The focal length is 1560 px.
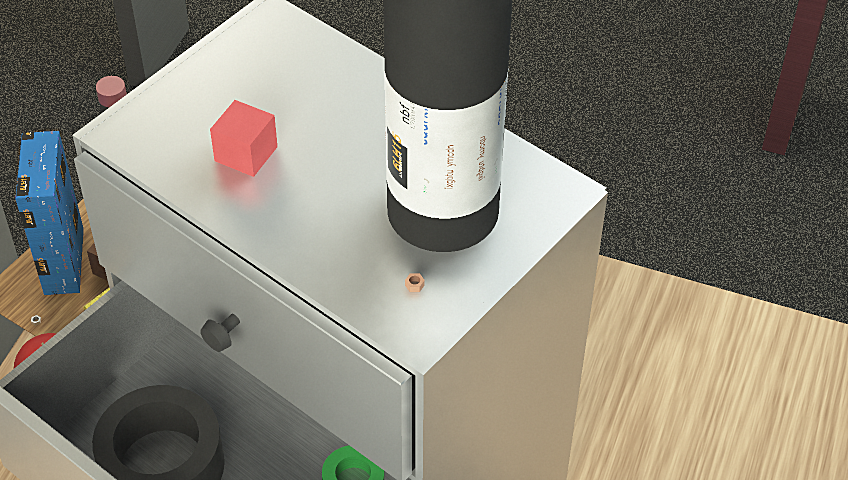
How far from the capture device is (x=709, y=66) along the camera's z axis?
3.177 metres

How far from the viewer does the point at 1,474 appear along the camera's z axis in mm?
1598

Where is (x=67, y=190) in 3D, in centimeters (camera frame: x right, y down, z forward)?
(-39.1, -5.4, 171.0)

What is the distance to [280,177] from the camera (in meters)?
1.247

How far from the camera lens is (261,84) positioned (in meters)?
1.314

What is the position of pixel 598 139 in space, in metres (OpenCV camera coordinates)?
(0.341, -0.196, 3.044)

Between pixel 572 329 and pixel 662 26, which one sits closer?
pixel 572 329

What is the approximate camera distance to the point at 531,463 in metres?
1.448

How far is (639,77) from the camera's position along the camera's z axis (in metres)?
3.155

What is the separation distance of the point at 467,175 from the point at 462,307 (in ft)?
0.333

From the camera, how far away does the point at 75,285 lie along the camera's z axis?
1.735 m

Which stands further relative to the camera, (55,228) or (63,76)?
(63,76)

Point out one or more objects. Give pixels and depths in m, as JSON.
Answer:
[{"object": "box", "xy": [50, 212], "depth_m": 1.639}]

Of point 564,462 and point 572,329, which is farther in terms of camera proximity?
point 564,462

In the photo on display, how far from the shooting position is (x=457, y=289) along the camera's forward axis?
117.5cm

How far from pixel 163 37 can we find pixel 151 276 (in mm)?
1883

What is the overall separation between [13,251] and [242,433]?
929 mm

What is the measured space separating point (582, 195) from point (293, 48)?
291mm
